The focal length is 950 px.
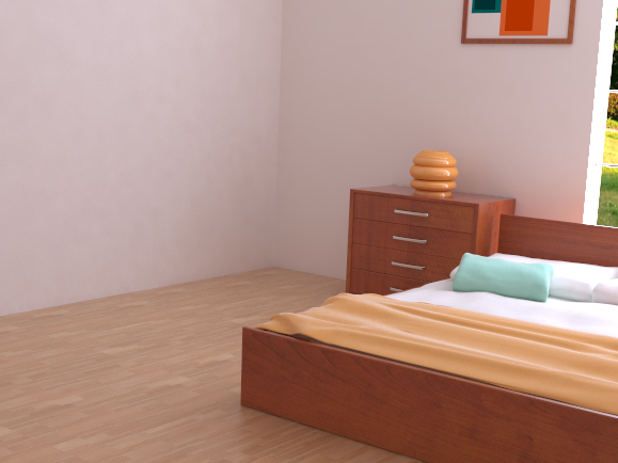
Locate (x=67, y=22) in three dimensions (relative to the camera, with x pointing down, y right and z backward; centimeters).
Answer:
(-103, -120, -477)

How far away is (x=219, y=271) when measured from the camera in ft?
19.2

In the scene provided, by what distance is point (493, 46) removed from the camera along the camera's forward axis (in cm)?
513

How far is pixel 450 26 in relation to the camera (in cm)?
528

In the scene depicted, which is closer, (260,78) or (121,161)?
(121,161)

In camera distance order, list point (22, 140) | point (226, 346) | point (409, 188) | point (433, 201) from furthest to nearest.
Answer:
1. point (409, 188)
2. point (433, 201)
3. point (22, 140)
4. point (226, 346)

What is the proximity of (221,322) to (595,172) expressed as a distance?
6.86ft

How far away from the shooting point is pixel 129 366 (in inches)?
153

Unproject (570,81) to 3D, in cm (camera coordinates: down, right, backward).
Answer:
(-77, 134, -488)

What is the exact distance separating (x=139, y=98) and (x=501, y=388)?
306 cm

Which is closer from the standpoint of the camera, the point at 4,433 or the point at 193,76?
the point at 4,433

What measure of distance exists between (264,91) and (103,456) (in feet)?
11.3

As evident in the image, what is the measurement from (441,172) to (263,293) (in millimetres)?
1227

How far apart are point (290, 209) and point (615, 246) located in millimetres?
2253

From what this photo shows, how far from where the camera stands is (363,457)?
9.85ft

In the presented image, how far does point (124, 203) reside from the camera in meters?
5.19

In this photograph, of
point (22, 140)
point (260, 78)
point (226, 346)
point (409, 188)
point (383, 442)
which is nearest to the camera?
point (383, 442)

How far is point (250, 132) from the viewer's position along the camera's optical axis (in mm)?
5918

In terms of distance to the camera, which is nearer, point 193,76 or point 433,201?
point 433,201

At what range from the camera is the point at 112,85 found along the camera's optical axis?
5.04m

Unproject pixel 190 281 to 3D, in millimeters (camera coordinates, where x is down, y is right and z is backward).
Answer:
(298, -707, -5659)

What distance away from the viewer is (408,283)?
512 centimetres

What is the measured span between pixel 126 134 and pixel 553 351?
2.89 meters
